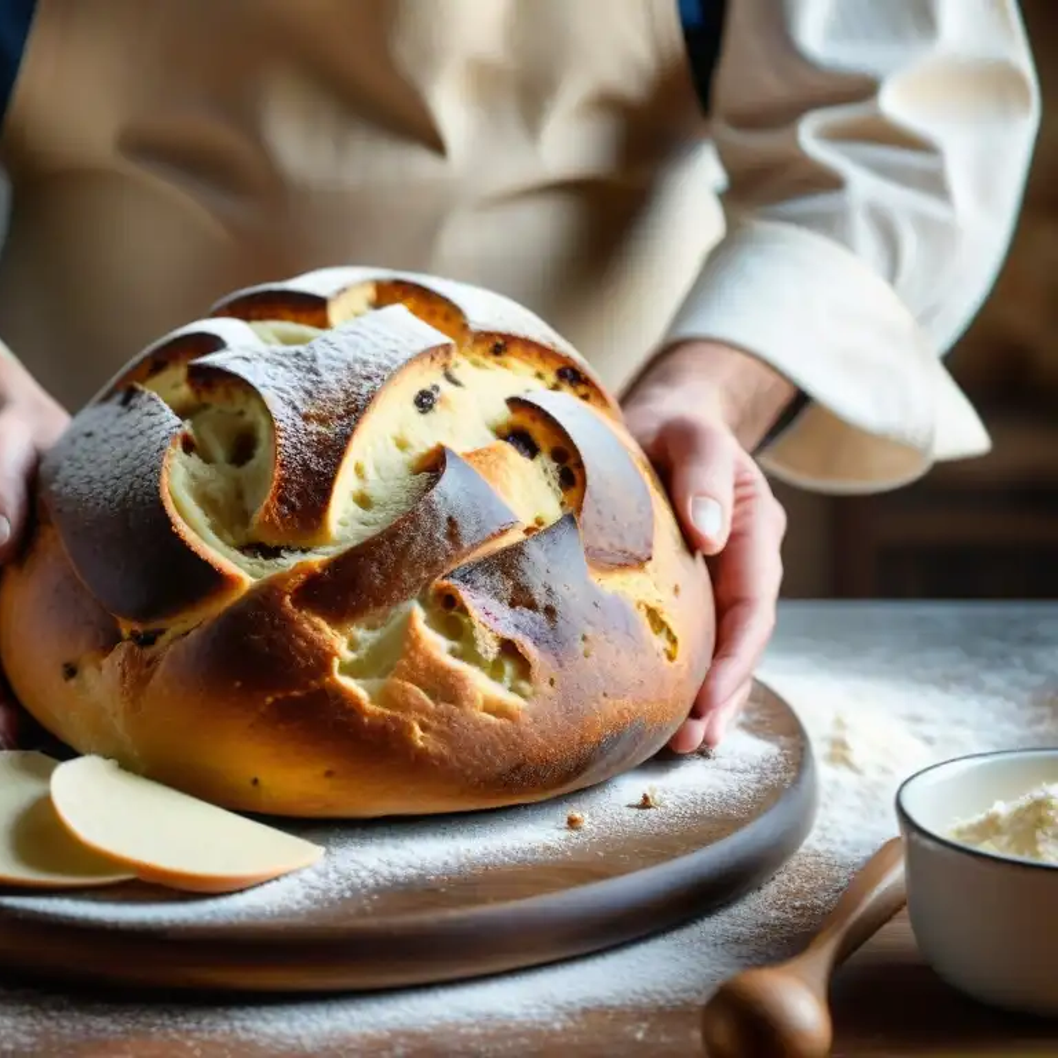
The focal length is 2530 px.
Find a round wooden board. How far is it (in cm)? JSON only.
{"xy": [329, 901], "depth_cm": 95.1}
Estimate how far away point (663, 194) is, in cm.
140.9
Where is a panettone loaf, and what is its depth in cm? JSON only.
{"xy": [358, 562], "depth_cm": 100.6}
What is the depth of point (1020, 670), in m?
1.362
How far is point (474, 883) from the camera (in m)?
0.966
